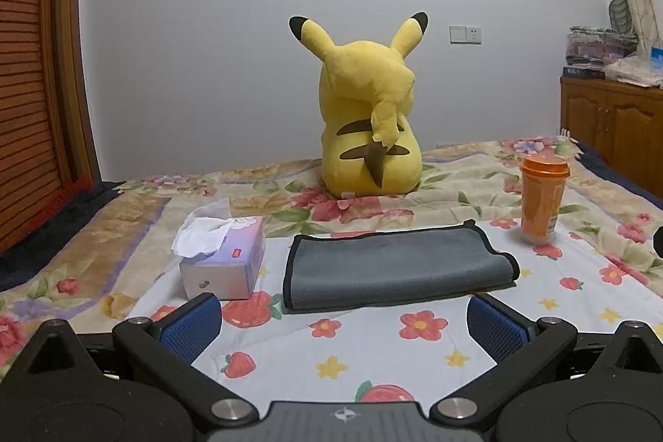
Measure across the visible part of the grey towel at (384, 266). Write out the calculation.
Physical span ~ 29.4 cm
Endpoints: (285, 275), (512, 256)
Apparent span = sqrt((512 - 285)**2 + (275 - 256)**2) = 228 px
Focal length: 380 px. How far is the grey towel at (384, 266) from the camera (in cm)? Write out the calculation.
Distance = focal length * physical span / apparent span = 380 * 29.4 / 228 = 49.0 cm
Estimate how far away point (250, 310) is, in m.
0.442
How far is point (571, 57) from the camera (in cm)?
169.8
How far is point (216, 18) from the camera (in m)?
1.548
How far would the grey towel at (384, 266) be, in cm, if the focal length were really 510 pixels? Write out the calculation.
Distance = focal length * physical span / apparent span = 510 * 29.4 / 228 = 65.8 cm
